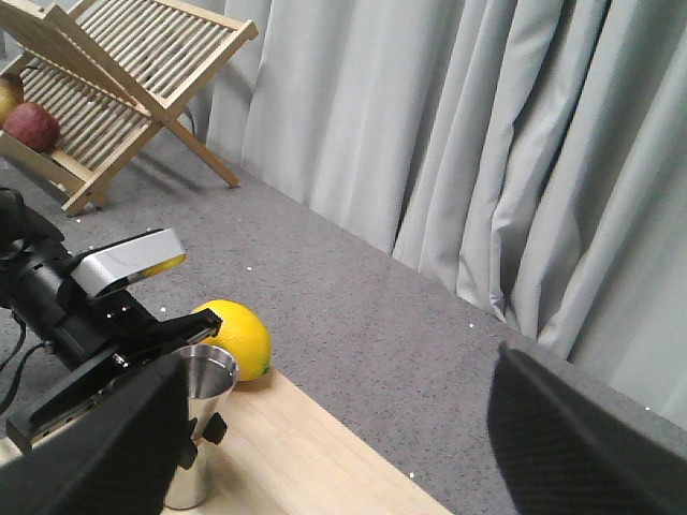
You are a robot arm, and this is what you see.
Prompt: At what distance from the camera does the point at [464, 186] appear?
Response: Around 70.6 cm.

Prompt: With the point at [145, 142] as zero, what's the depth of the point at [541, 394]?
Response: Around -66.9 cm, I think.

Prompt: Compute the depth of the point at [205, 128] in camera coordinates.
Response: Around 107.5 cm.

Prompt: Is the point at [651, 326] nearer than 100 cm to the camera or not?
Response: yes

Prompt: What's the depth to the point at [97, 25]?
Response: The point at [97, 25] sits about 98.5 cm away.

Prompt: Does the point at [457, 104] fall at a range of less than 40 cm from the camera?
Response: no

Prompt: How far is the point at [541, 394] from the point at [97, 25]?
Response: They're about 111.2 cm apart.

